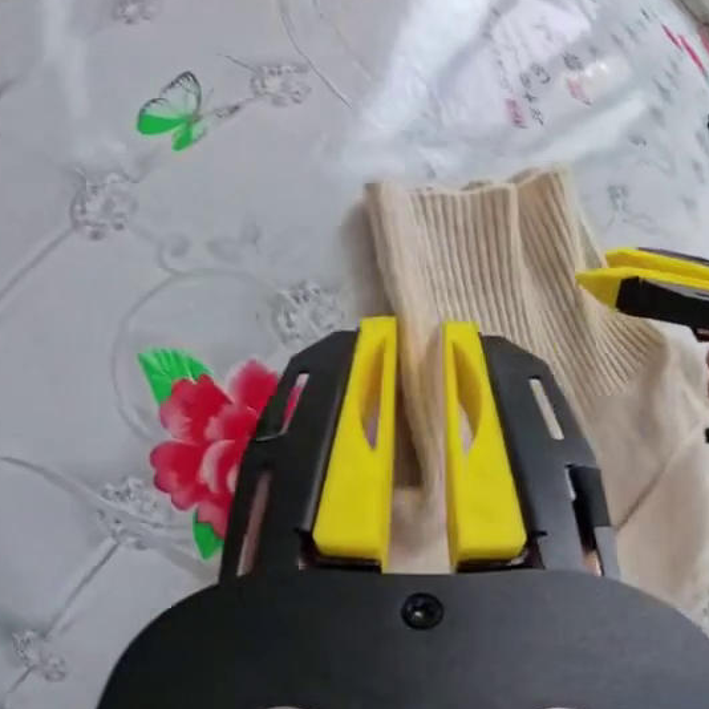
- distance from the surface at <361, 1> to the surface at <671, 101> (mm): 525
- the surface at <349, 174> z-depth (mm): 187
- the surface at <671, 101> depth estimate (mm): 347
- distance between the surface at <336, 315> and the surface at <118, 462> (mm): 122
